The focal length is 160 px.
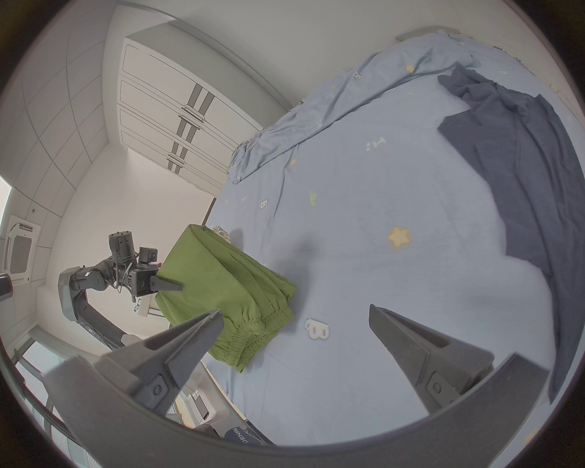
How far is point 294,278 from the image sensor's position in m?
0.32

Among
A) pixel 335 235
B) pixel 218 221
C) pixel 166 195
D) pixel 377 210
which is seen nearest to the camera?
pixel 377 210

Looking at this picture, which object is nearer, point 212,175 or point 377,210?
point 377,210

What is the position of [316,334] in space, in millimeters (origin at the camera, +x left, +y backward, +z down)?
(-41, -237, 168)

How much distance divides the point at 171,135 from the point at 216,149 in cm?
55.3

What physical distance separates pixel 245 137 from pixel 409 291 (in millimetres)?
1528

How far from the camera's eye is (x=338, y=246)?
283mm

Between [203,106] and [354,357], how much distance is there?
5.422 ft

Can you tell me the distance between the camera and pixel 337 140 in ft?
1.37

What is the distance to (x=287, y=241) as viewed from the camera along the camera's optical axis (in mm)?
385

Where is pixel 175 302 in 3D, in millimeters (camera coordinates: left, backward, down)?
(234, -257, 136)

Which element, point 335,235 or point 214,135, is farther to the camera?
point 214,135

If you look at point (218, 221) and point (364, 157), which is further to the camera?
point (218, 221)

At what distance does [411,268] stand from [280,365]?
284 millimetres

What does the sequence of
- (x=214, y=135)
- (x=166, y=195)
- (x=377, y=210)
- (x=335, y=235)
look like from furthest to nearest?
(x=166, y=195) → (x=214, y=135) → (x=335, y=235) → (x=377, y=210)

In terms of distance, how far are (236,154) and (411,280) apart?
1.25 metres

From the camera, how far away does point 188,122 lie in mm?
1104

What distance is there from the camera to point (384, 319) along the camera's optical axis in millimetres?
70

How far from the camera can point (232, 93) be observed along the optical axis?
927mm

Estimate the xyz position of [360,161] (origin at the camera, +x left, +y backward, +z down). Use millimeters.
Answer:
(-158, -325, -167)

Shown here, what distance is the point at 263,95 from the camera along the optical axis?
3.826 ft

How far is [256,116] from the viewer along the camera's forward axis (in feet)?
3.56

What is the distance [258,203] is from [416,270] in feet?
1.78
